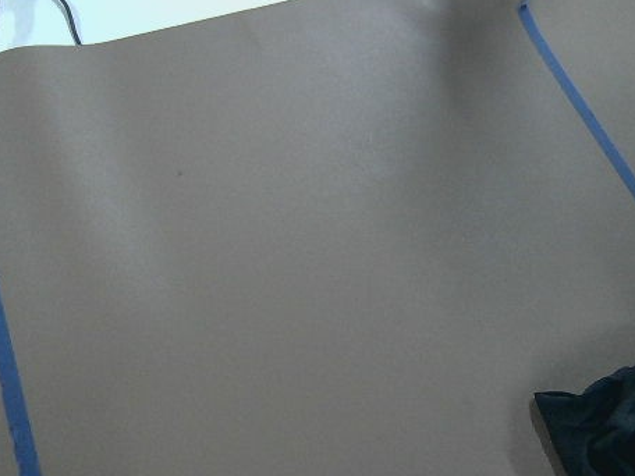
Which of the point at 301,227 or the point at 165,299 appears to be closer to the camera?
the point at 165,299

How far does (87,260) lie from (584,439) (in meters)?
0.296

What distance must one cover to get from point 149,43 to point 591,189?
0.313 m

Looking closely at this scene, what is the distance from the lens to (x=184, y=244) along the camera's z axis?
388mm

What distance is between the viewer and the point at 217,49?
458 mm

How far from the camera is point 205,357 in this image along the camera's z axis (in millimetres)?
357

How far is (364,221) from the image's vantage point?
0.402 m

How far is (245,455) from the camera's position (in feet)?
1.095

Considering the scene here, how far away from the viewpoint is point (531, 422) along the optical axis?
1.147ft

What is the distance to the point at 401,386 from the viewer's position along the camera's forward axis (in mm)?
355

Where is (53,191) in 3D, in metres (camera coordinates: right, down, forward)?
(-0.158, -0.028, 0.399)

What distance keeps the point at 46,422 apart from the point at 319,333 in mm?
150

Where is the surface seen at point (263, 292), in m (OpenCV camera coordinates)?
(-0.031, 0.032, 0.377)

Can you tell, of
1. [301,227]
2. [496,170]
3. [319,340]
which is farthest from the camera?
[496,170]

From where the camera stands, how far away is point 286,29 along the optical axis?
0.470m

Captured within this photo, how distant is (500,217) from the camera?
0.409 m

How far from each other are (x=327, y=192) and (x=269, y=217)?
41 millimetres

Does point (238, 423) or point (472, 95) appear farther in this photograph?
point (472, 95)

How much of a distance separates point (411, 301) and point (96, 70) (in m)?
0.257

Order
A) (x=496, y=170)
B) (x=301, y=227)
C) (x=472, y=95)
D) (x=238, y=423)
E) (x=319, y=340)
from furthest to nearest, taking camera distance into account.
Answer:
(x=472, y=95) → (x=496, y=170) → (x=301, y=227) → (x=319, y=340) → (x=238, y=423)

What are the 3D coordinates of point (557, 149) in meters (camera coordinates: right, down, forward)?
(0.163, -0.060, 0.437)

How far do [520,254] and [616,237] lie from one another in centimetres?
6.7

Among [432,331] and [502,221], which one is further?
[502,221]
